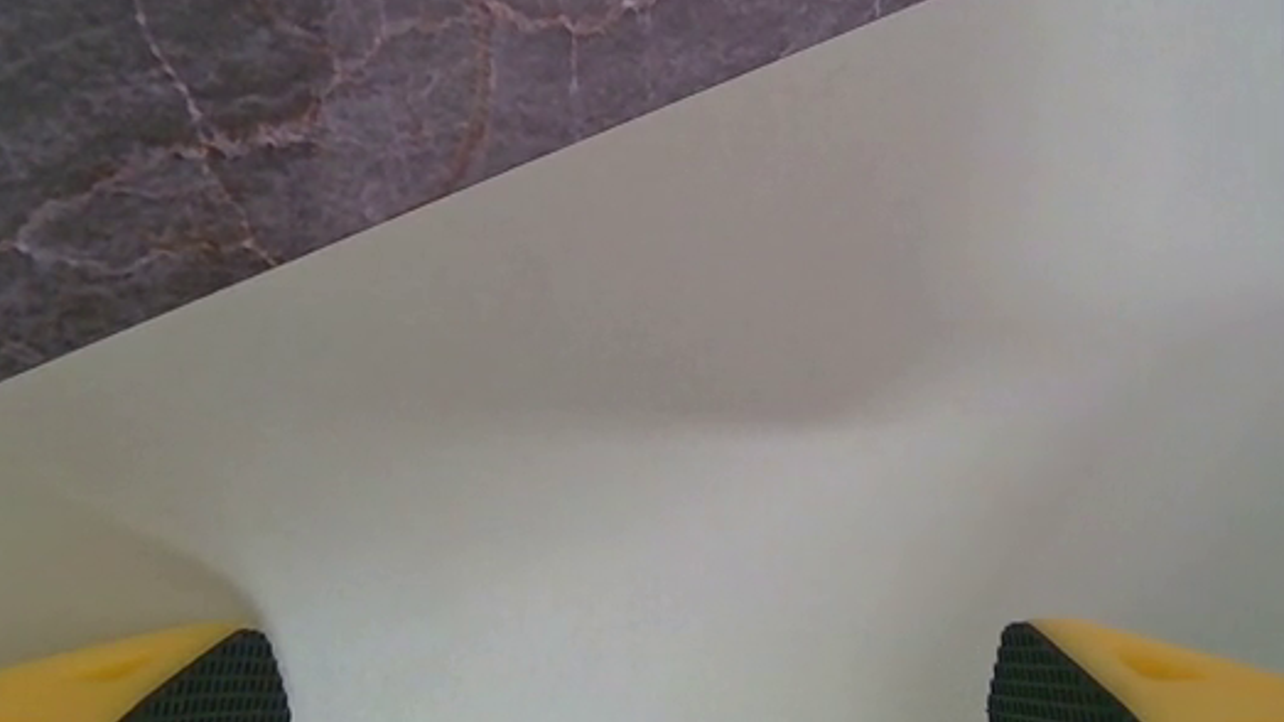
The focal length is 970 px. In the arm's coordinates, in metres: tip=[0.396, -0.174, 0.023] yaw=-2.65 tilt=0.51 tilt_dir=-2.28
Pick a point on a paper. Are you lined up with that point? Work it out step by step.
Paper: at (634, 485)
Going straight down, the gripper lands at: (571, 593)
Offset right in the picture ≈ 0.008 m
Offset up in the picture ≈ 0.011 m
Picture right, in the arm's axes = (cos(yaw), sin(yaw)) = (cos(-2.65), sin(-2.65)) = (-0.882, -0.472)
Picture up, in the arm's axes = (-sin(yaw), cos(yaw)) = (0.472, -0.882)
Move = offset right × picture right + offset up × picture up = 0.008 × (-0.882, -0.472) + 0.011 × (0.472, -0.882) = (-0.002, -0.013) m
New position = tip + move = (0.396, -0.174) + (-0.002, -0.013) = (0.394, -0.187) m
Length of the move = √((-0.002)² + (-0.013)²) = 0.013 m
Lined up (within 0.02 m)? 0.013 < 0.02, so yes
